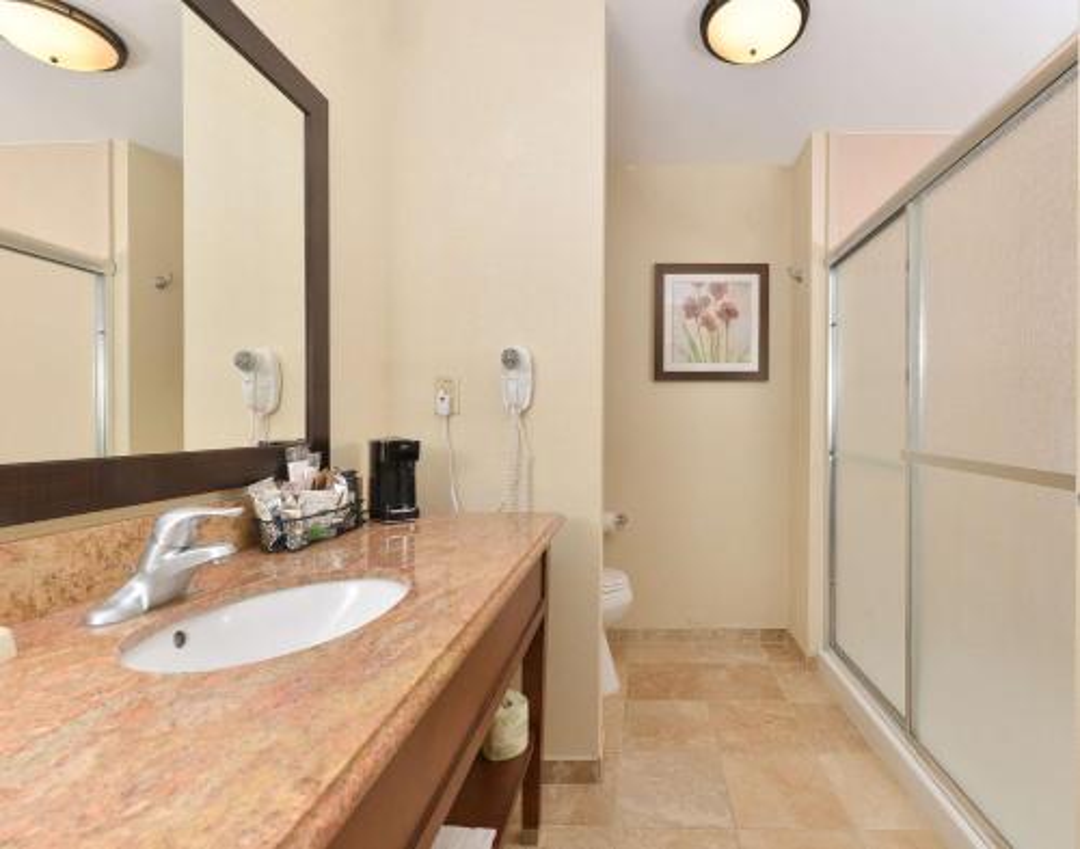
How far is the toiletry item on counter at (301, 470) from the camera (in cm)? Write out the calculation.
Endpoints: (303, 445), (303, 489)
Actual size ≈ 9.5 cm
Apparent size = 489 − 445 = 44 px
Focal length ≈ 580 px
Depth = focal length × actual size / apparent size = 580 × 9.5 / 44 = 125.2 cm
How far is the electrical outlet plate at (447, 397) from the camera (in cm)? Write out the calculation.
Endpoints: (446, 377), (446, 417)
Actual size ≈ 11.9 cm
Apparent size = 417 − 377 = 40 px
Depth = focal length × actual size / apparent size = 580 × 11.9 / 40 = 172.6 cm
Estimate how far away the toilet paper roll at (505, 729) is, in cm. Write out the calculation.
Endpoints: (520, 690), (495, 761)
Actual size ≈ 18.0 cm
Apparent size = √((520 − 495)² + (761 − 690)²) = 75 px
Depth = focal length × actual size / apparent size = 580 × 18.0 / 75 = 139.2 cm
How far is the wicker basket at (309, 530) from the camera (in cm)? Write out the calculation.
Endpoints: (257, 537), (363, 520)
Actual size ≈ 20.8 cm
Apparent size = √((363 − 257)² + (537 − 520)²) = 107 px
Depth = focal length × actual size / apparent size = 580 × 20.8 / 107 = 112.7 cm
